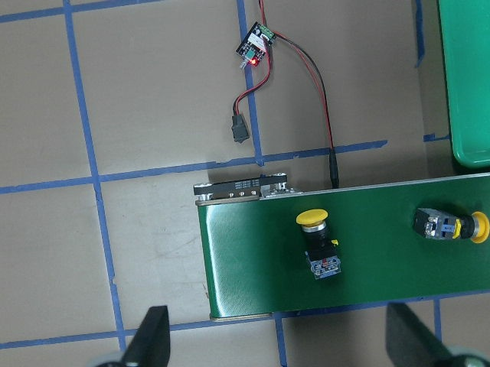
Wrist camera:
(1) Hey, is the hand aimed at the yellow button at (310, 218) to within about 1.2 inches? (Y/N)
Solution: N
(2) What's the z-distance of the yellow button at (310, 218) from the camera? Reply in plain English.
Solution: Roughly 17.4 inches from the viewpoint.
